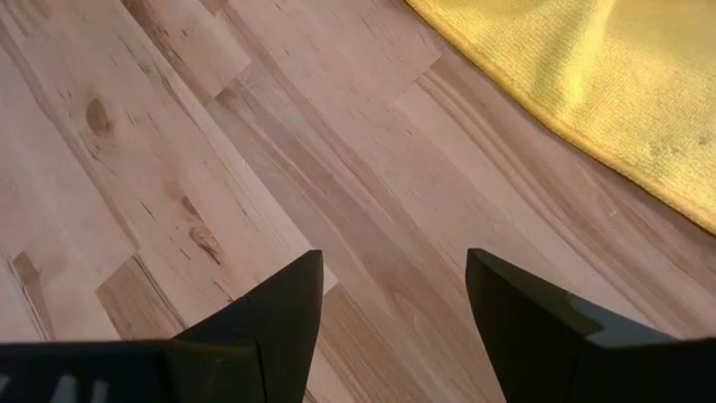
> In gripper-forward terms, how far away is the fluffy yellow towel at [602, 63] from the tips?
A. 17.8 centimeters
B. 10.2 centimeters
B. 10.2 centimeters
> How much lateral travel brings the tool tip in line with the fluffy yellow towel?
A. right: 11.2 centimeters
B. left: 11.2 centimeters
A. right: 11.2 centimeters
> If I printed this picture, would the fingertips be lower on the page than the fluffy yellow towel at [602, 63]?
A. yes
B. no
A. yes
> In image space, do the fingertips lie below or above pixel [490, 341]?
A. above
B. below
A. above
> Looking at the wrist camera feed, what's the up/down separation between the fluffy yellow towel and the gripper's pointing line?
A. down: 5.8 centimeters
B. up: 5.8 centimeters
B. up: 5.8 centimeters
